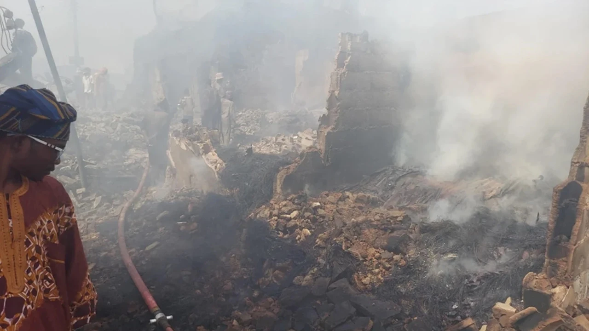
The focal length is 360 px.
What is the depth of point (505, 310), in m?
4.488
